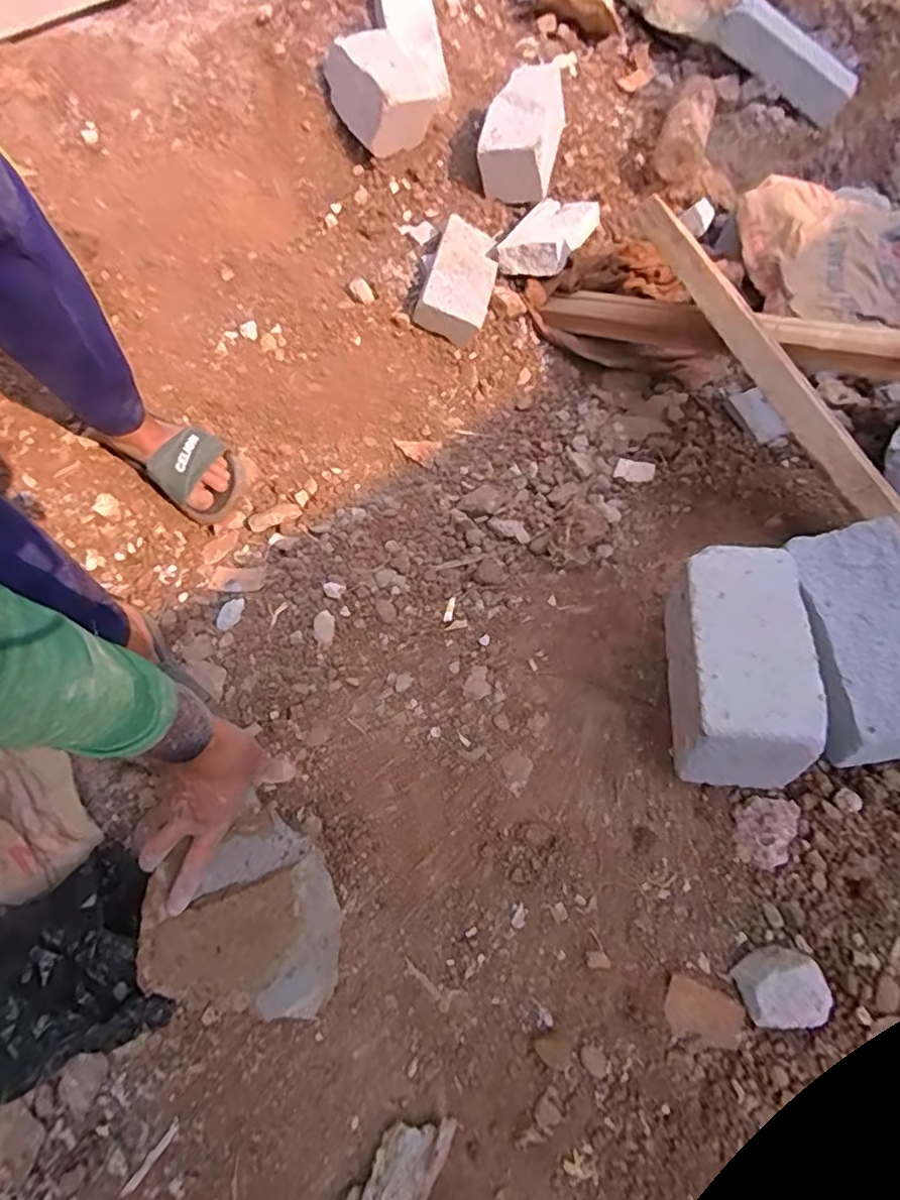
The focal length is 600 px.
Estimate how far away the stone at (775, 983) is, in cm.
49.8
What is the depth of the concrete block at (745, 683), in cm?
58.4
